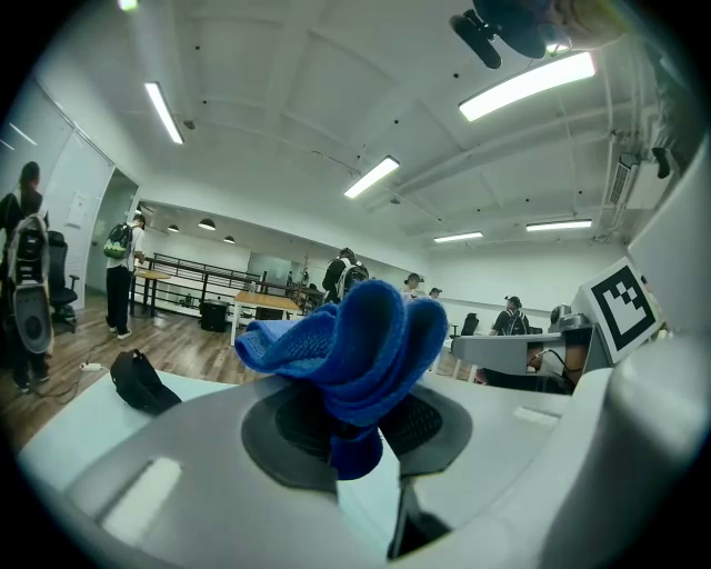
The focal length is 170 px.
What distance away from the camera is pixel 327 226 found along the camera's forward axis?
3.791 m

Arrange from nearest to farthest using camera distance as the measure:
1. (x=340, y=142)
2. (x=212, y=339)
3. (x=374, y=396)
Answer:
(x=374, y=396), (x=212, y=339), (x=340, y=142)

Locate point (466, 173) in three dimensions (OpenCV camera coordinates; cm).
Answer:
(188.6, -180.0, 222.0)

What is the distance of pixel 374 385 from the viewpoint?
2.75 inches

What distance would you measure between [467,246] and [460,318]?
7.184 ft

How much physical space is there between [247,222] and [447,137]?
376.8 cm

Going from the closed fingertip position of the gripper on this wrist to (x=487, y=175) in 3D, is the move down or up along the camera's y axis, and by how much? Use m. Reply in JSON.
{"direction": "up", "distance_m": 1.861}

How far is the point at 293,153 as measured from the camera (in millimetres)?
2663

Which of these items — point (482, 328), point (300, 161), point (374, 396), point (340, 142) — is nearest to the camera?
point (374, 396)

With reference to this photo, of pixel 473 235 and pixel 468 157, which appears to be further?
pixel 473 235

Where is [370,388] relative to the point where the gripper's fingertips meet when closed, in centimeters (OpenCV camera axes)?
(0.0, -0.3, -4.0)

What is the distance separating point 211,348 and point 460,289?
5.874 meters

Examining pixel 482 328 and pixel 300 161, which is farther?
pixel 482 328

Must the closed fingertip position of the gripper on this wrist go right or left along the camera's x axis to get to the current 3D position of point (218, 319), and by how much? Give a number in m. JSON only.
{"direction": "left", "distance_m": 2.259}

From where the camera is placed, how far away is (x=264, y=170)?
9.385ft

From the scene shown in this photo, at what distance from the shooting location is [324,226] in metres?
3.756

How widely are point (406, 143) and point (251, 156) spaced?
298.5 cm

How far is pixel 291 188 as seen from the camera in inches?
127.24

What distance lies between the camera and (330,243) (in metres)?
3.884

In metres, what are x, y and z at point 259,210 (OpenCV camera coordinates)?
(-1.904, -1.418, 2.974)

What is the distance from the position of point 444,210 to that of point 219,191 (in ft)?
15.919

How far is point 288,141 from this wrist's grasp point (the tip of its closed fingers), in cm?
274.5

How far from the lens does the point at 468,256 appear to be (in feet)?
14.580

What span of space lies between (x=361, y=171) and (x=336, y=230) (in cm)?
146.5

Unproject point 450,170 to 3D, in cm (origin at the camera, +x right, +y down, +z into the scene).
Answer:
(164.0, -187.4, 230.7)

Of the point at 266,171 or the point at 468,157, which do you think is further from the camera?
the point at 266,171

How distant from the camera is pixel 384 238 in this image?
468.8cm
